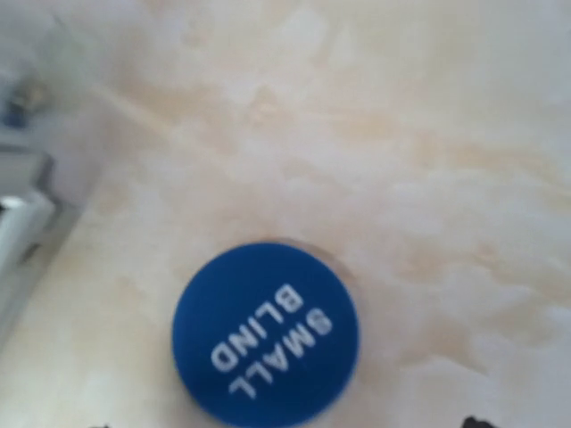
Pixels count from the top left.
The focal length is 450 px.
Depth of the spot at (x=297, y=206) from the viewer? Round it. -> Around 12 cm.
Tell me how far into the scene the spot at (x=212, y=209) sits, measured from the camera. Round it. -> Somewhere near 12 cm.
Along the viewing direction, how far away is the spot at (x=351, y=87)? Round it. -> I'd say 13 cm.
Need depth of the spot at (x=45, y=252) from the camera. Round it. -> About 11 cm from the camera.
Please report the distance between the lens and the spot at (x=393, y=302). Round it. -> Depth: 12 cm.
